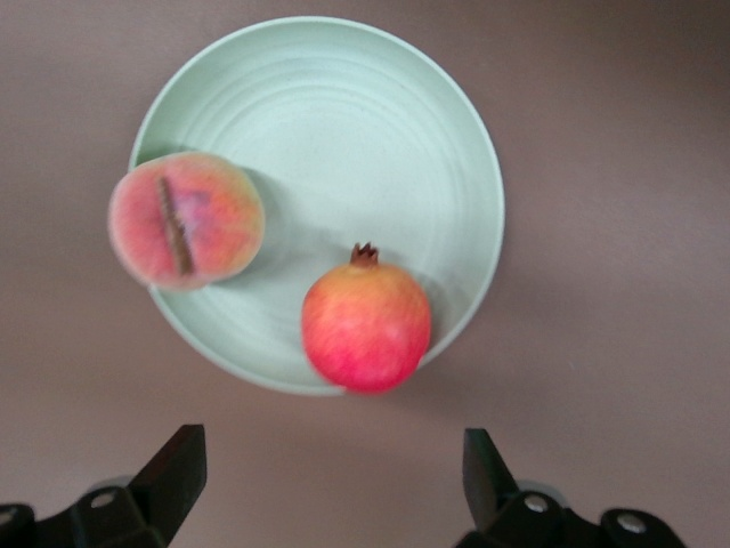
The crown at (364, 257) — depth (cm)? 26.0 centimeters
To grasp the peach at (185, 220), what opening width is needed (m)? 0.078 meters
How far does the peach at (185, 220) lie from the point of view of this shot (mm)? 221 millimeters
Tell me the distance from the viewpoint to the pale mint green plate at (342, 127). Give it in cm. 27.6 centimeters
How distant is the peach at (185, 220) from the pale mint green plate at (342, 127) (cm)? 11.4 centimeters
